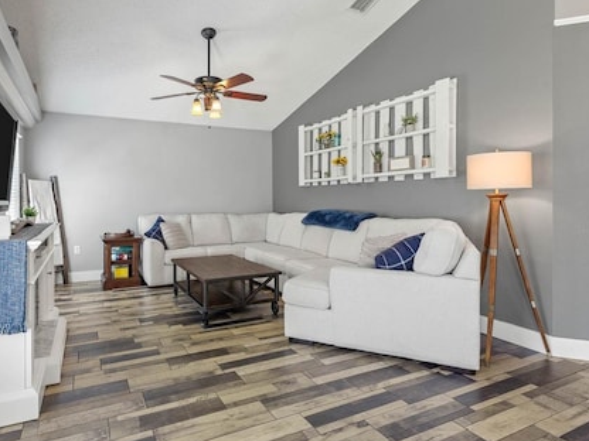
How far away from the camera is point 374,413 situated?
2.17 meters

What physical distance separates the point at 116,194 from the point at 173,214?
86cm

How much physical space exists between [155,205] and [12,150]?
317 cm

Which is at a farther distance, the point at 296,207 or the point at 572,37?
the point at 296,207

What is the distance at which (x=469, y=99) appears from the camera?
352cm

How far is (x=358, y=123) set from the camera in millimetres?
4695

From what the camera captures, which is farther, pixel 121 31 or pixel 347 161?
pixel 347 161

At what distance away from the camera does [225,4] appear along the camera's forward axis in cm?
338

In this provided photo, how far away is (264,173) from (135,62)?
306 cm

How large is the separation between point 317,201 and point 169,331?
3008 millimetres

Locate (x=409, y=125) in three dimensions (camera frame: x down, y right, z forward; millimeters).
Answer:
(-982, 1149, 4057)

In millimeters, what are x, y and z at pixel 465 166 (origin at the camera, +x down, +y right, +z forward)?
(-494, 1484, 3602)

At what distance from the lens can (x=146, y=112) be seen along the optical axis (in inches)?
208

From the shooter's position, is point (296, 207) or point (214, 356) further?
point (296, 207)

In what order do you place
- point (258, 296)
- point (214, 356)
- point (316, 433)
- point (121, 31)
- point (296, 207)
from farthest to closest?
point (296, 207) > point (258, 296) > point (121, 31) > point (214, 356) > point (316, 433)

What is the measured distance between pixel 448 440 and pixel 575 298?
1725 millimetres

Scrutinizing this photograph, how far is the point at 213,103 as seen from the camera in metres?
3.52

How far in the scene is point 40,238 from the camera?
212 cm

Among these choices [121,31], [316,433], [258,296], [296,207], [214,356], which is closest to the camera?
[316,433]

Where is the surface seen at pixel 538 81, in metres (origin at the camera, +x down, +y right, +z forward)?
(-1.04, 1.79, 3.03)

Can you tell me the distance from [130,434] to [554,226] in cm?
305

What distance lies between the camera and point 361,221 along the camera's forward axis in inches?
178

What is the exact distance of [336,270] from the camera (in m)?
2.95
